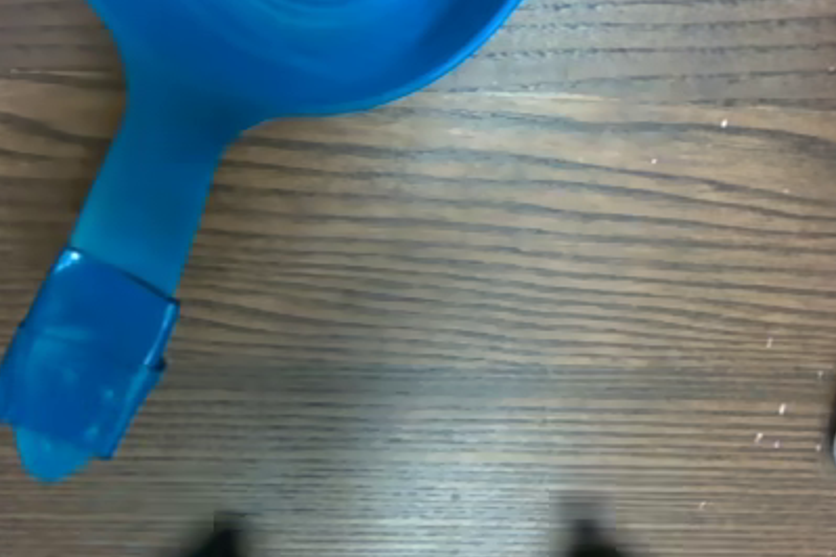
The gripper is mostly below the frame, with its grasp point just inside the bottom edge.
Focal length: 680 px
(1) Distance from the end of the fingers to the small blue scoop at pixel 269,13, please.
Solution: 11.7 cm
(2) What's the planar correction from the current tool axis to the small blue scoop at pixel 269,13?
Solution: left 3.2 cm and up 6.4 cm
